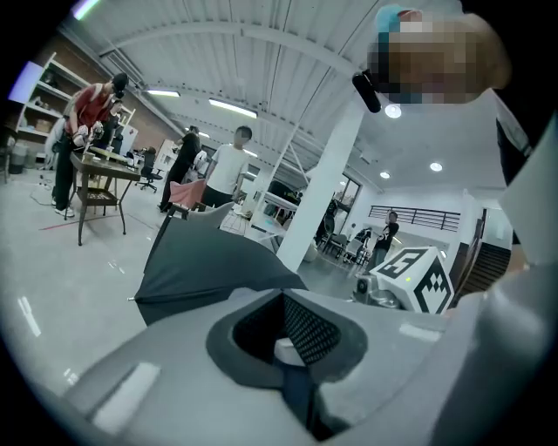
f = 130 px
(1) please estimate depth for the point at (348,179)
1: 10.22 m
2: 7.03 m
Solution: 2
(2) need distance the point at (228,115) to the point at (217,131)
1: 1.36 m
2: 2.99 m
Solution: 1
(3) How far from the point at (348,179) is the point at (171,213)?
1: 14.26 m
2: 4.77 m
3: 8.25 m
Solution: 3
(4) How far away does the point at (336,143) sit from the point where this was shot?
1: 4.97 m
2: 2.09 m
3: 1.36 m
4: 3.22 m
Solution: 3
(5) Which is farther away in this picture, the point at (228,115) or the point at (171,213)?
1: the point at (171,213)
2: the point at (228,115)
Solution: 2
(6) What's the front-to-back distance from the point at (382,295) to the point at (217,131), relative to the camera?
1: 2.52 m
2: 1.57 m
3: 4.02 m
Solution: 3
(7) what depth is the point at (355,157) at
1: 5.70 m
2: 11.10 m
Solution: 1
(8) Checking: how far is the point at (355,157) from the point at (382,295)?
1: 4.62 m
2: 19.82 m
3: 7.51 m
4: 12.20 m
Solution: 3
